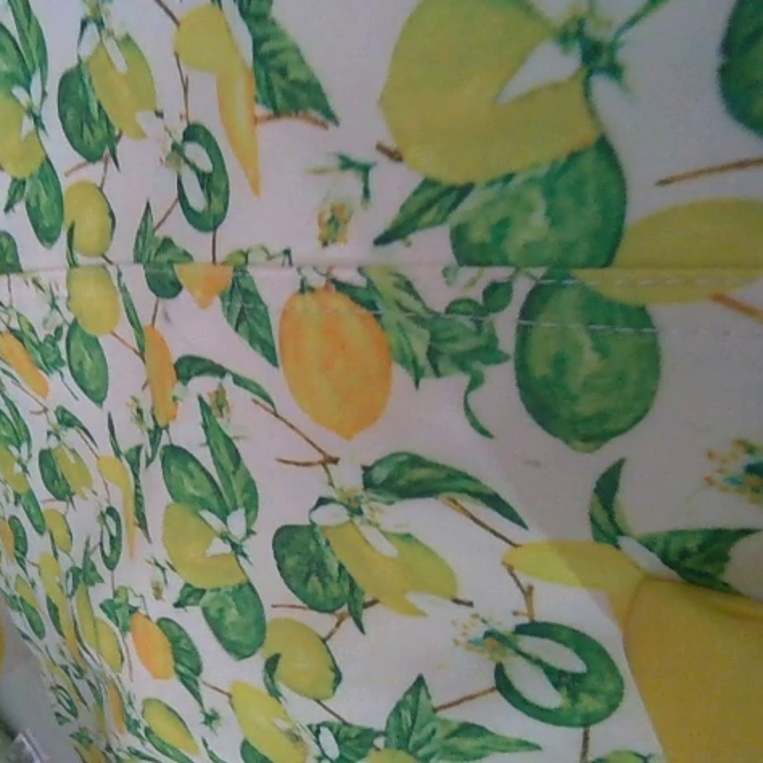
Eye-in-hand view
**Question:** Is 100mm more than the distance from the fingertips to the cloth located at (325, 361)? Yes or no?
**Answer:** yes

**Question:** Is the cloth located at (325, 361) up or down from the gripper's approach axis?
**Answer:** up

